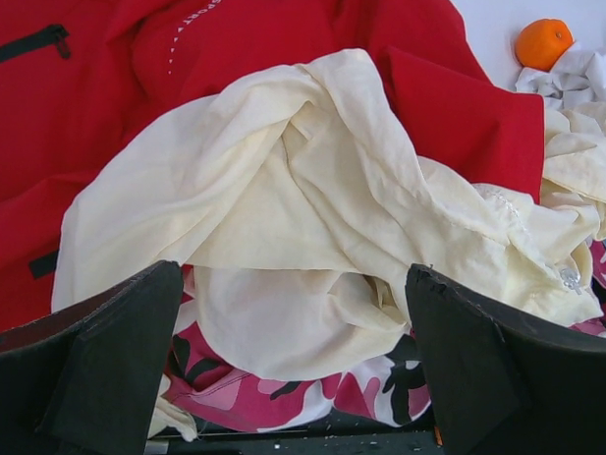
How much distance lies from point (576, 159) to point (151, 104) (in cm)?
34.1

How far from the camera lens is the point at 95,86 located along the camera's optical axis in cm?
33.4

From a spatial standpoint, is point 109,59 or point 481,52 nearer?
point 109,59

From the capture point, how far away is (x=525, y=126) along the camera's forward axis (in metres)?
0.23

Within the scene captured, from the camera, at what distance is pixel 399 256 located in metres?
0.24

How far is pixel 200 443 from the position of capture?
1.173 ft

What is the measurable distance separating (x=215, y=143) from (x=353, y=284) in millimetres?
134

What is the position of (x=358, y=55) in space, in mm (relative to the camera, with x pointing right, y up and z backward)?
(32, 100, -222)

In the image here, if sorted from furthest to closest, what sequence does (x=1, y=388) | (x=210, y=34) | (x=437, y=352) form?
(x=210, y=34), (x=437, y=352), (x=1, y=388)

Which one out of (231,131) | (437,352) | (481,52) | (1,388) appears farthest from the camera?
(481,52)

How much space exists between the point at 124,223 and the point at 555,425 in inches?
8.71

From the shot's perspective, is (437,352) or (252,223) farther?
(252,223)

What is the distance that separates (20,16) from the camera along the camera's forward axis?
35.9 centimetres

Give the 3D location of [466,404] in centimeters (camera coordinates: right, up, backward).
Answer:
(4.2, -4.5, -9.8)

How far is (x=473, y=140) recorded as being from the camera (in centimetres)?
22.9

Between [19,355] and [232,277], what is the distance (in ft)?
0.60

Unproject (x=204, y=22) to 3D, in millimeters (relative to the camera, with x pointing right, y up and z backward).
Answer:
(-81, 170, -316)

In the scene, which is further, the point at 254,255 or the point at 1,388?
the point at 254,255

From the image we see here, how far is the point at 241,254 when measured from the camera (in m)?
0.24

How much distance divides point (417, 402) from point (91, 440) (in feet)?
0.92

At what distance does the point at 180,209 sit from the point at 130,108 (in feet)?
0.58

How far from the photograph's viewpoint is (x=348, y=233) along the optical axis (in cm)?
24.5

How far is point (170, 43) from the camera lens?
1.027 ft
